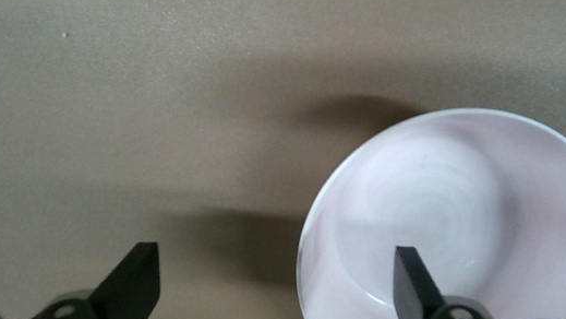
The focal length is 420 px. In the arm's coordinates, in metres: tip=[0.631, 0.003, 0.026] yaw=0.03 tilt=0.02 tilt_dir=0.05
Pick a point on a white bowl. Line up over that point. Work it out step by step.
White bowl: pixel (512, 217)
Going straight down, the gripper lands at: (279, 242)
Error right in the picture: about 0.106 m
Error up in the picture: about 0.010 m
Picture right, in the arm's axes = (cos(yaw), sin(yaw)) = (cos(0.03), sin(0.03)) = (1.000, 0.030)
Picture up, in the arm's axes = (-sin(yaw), cos(yaw)) = (-0.030, 1.000)
Move = error right * picture right + error up * picture up = 0.106 * (1.000, 0.030) + 0.010 * (-0.030, 1.000) = (0.106, 0.013) m
Target = tip + move = (0.631, 0.003) + (0.106, 0.013) = (0.737, 0.016) m
Length of the move = sqrt(0.106^2 + 0.013^2) = 0.107 m
Lined up before the move (within 0.02 m)? 0.107 >= 0.02, so no
